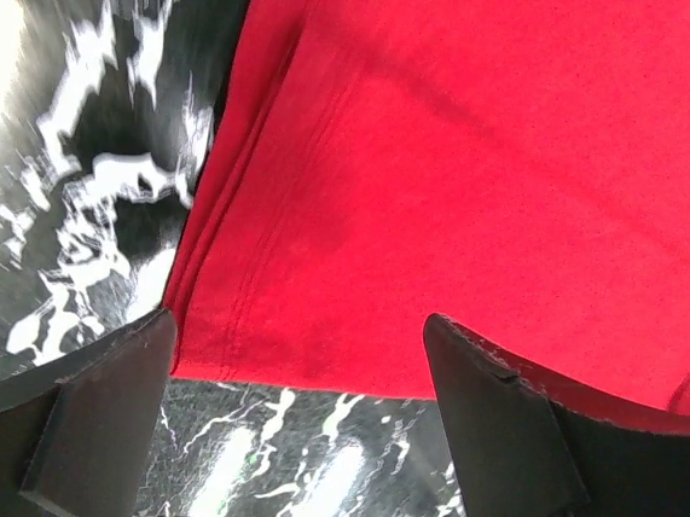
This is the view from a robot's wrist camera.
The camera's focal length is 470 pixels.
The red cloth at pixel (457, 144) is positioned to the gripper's right.
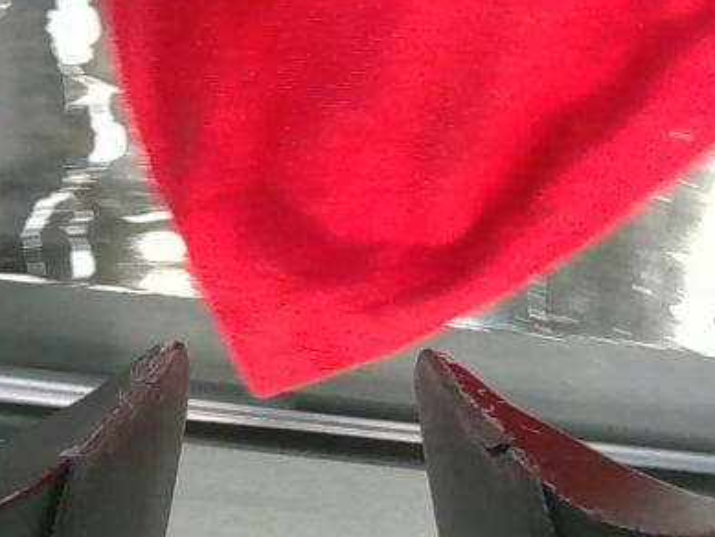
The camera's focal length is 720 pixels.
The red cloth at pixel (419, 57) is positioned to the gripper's right.
